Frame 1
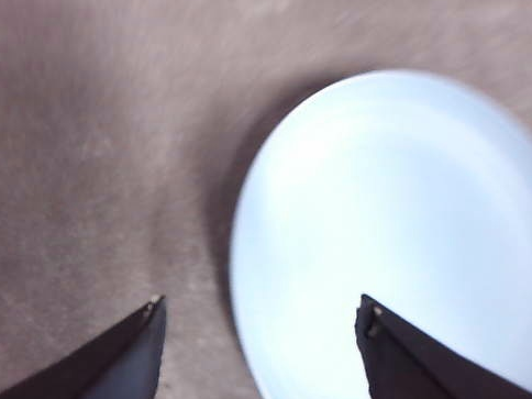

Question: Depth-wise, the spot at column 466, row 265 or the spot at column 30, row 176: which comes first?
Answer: the spot at column 30, row 176

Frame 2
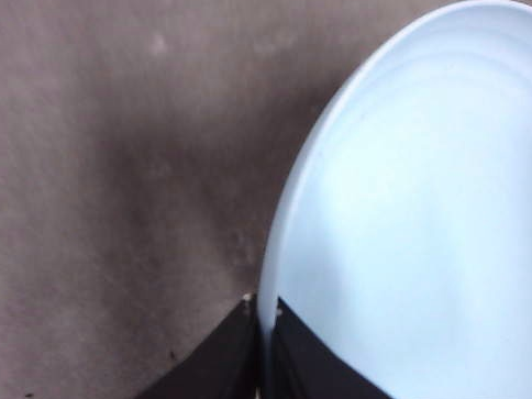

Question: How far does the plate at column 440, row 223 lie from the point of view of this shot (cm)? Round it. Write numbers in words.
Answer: eighteen centimetres

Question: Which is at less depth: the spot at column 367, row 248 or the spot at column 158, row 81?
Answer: the spot at column 367, row 248

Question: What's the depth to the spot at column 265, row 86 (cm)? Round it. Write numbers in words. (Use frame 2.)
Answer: thirty-three centimetres

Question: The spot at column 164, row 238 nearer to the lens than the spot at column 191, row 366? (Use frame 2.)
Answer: no

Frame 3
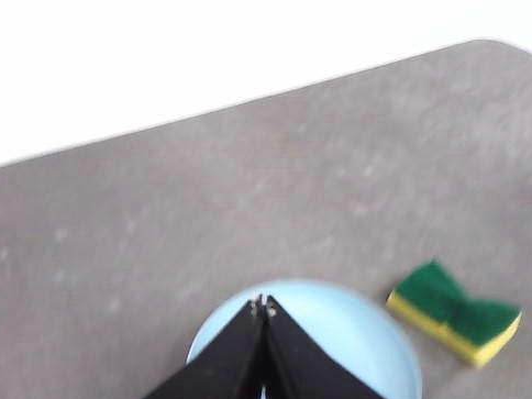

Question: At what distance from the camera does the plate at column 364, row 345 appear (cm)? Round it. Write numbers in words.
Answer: forty-seven centimetres

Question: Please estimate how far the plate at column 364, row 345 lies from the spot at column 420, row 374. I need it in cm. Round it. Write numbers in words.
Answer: six centimetres

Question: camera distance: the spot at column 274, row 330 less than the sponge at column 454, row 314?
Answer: yes

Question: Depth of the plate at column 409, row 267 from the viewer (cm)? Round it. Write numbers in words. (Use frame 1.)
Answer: twenty-five centimetres

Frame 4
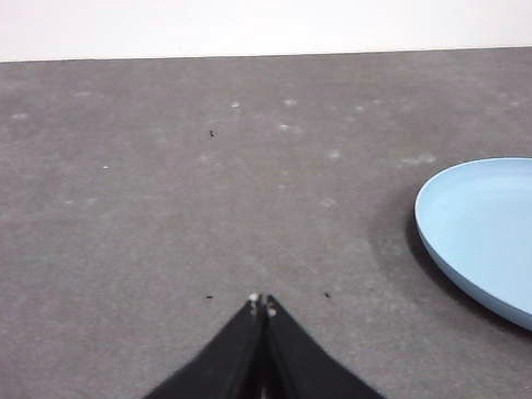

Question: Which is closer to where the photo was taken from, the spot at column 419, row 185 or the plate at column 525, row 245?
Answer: the plate at column 525, row 245

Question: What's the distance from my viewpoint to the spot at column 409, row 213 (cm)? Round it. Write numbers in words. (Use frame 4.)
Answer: thirty-nine centimetres

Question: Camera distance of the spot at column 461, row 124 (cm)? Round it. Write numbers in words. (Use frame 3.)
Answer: eighty-two centimetres

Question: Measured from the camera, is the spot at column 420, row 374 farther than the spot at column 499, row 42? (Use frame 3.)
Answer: no

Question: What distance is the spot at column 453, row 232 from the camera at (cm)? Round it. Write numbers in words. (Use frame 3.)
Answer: sixty-one centimetres

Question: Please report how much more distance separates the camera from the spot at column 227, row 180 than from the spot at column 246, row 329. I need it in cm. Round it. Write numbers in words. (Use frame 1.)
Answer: three centimetres

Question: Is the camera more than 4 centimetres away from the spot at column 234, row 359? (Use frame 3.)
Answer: yes

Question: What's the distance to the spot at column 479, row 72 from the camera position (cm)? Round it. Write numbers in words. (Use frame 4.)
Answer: sixty-nine centimetres

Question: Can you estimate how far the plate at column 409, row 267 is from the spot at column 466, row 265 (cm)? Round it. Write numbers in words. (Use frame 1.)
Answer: four centimetres

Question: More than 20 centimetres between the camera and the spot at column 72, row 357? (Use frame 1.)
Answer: no

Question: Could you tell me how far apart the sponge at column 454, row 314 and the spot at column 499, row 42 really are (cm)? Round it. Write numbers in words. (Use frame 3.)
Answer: eighty-four centimetres

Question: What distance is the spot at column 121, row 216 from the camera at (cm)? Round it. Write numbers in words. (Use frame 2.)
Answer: twenty-nine centimetres

